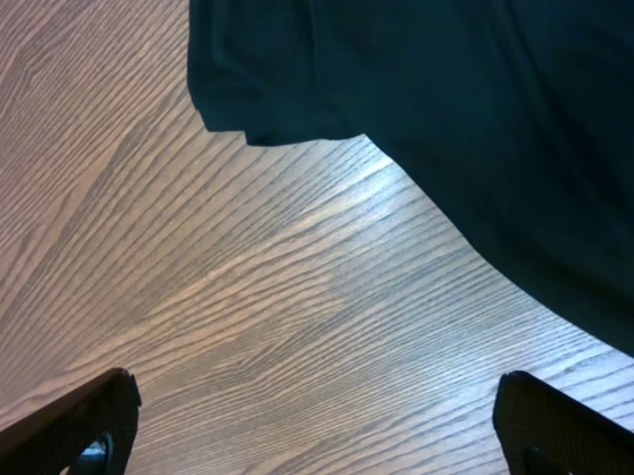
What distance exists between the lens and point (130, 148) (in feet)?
1.042

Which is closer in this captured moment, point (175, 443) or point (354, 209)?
point (354, 209)

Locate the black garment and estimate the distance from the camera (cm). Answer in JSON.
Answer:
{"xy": [531, 132], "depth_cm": 22.5}

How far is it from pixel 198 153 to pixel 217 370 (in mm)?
180

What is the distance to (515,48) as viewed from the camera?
8.41 inches

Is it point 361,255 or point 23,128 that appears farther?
point 23,128

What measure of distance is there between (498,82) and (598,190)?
0.254 feet

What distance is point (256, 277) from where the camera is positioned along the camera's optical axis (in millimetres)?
318

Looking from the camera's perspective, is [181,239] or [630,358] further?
[181,239]

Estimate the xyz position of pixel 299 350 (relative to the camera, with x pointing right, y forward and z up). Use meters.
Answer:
(-0.014, 0.326, -0.086)

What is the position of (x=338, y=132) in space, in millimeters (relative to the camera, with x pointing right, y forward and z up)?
(13, 256, 63)

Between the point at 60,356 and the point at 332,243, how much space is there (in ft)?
1.038

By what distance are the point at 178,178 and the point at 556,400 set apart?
11.28 inches

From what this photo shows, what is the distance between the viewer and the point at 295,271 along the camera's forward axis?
0.306 m

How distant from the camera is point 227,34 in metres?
0.256

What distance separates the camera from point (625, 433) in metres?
0.065

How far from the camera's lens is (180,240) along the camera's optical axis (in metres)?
0.330

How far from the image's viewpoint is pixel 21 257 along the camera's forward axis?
393mm
